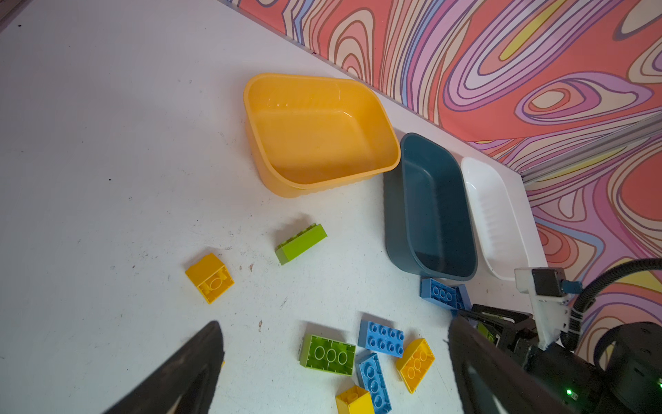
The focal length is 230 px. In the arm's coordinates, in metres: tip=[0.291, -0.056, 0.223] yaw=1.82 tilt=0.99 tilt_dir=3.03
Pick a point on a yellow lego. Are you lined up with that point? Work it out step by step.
Yellow lego: pixel (208, 273)
Spot straight below the gripper: (240, 326)
Error right in the picture ≈ -0.043 m
Error up in the picture ≈ 0.048 m
Picture right, in the arm's axes = (cos(yaw), sin(yaw)) = (cos(1.82), sin(1.82)) = (-0.247, 0.969)
Picture up, in the arm's axes = (-sin(yaw), cos(yaw)) = (-0.969, -0.247)
Move = error right * picture right + error up * picture up = -0.043 * (-0.247, 0.969) + 0.048 * (-0.969, -0.247) = (-0.036, -0.054) m
Target = tip + move = (0.291, -0.056) + (-0.036, -0.054) = (0.255, -0.110) m
Length of the move = sqrt((-0.036)^2 + (-0.054)^2) = 0.065 m
Lined up (within 0.02 m)? 0.065 >= 0.02, so no
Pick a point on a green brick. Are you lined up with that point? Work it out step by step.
Green brick: pixel (325, 352)
Spot straight below the gripper: (240, 326)
Error right in the picture ≈ 0.099 m
Error up in the picture ≈ -0.028 m
Picture right, in the arm's axes = (cos(yaw), sin(yaw)) = (cos(1.82), sin(1.82)) = (-0.247, 0.969)
Picture up, in the arm's axes = (-sin(yaw), cos(yaw)) = (-0.969, -0.247)
Move = error right * picture right + error up * picture up = 0.099 * (-0.247, 0.969) + (-0.028) * (-0.969, -0.247) = (0.003, 0.103) m
Target = tip + move = (0.291, -0.056) + (0.003, 0.103) = (0.294, 0.047) m
Length of the move = sqrt(0.003^2 + 0.103^2) = 0.103 m
Lined up (within 0.02 m)? 0.103 >= 0.02, so no
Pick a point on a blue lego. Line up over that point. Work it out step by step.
Blue lego: pixel (380, 338)
Spot straight below the gripper: (240, 326)
Error right in the picture ≈ 0.184 m
Error up in the picture ≈ -0.017 m
Picture right, in the arm's axes = (cos(yaw), sin(yaw)) = (cos(1.82), sin(1.82)) = (-0.247, 0.969)
Picture up, in the arm's axes = (-sin(yaw), cos(yaw)) = (-0.969, -0.247)
Move = error right * picture right + error up * picture up = 0.184 * (-0.247, 0.969) + (-0.017) * (-0.969, -0.247) = (-0.029, 0.182) m
Target = tip + move = (0.291, -0.056) + (-0.029, 0.182) = (0.262, 0.126) m
Length of the move = sqrt((-0.029)^2 + 0.182^2) = 0.184 m
Lined up already (within 0.02 m)? 0.184 >= 0.02, so no
